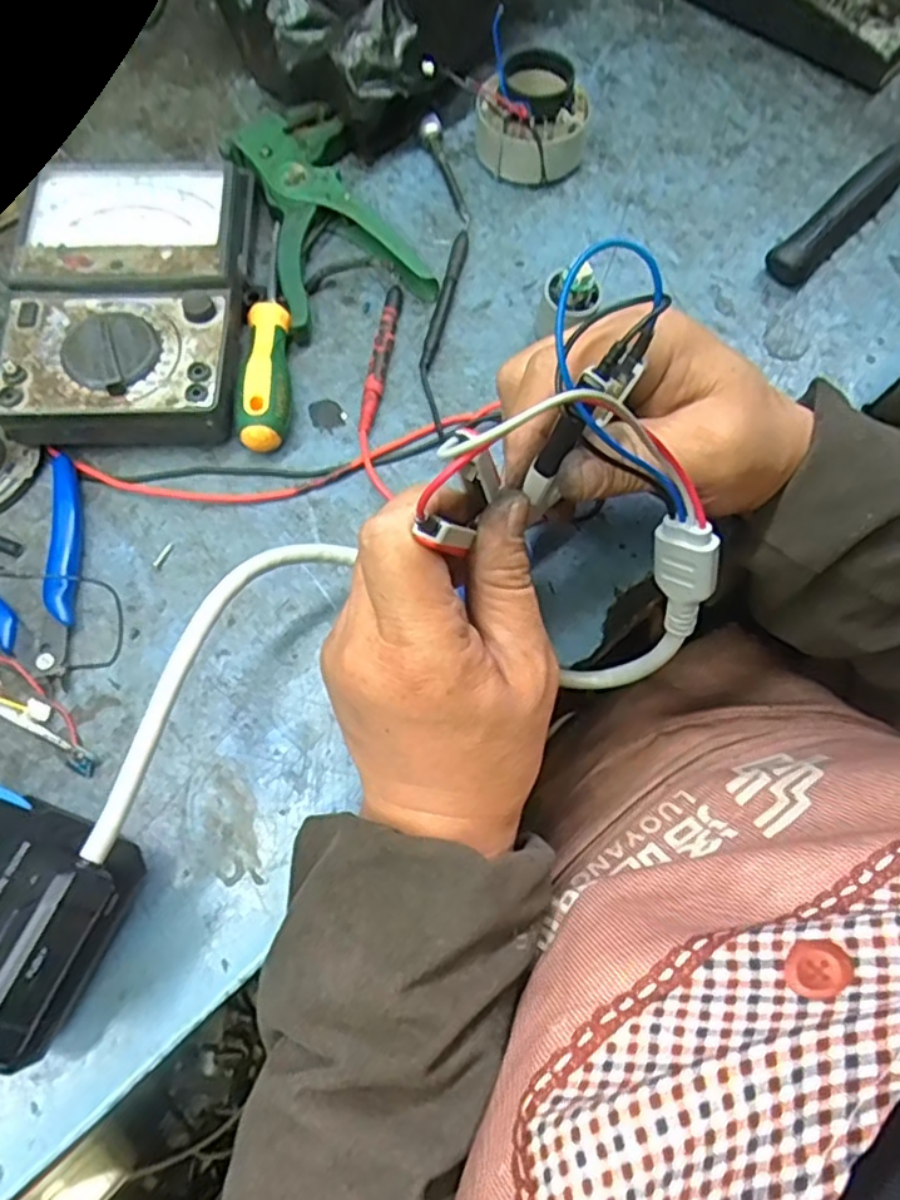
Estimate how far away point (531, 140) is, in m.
0.440
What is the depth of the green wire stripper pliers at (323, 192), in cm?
46.3
